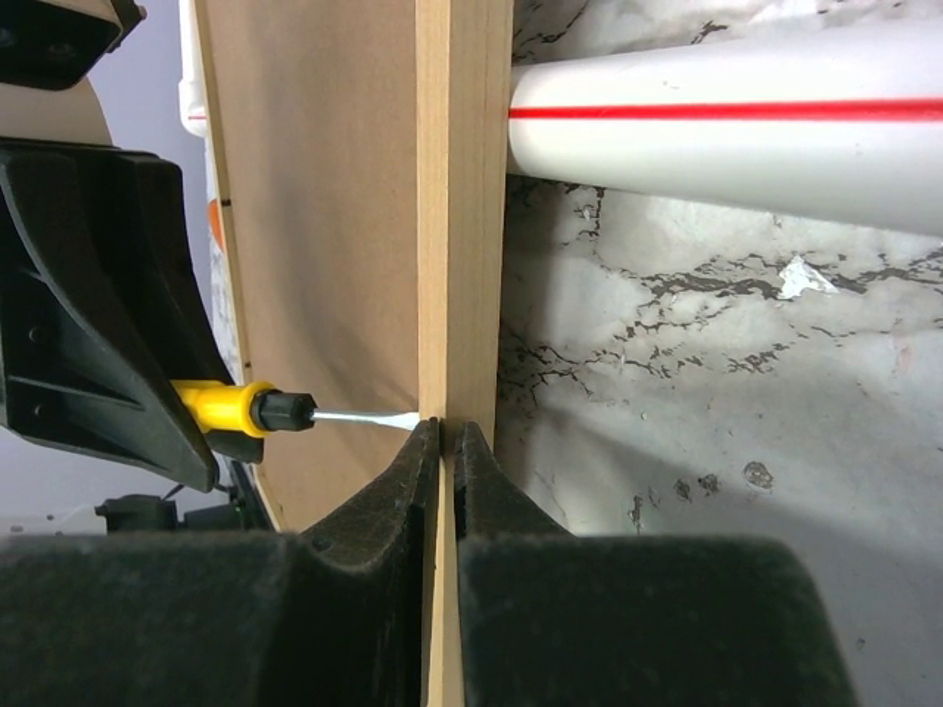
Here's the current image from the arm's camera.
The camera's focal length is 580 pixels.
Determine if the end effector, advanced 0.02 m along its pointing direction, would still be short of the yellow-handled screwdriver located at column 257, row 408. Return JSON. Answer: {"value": true}
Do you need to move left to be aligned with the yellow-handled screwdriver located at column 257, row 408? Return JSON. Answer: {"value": true}
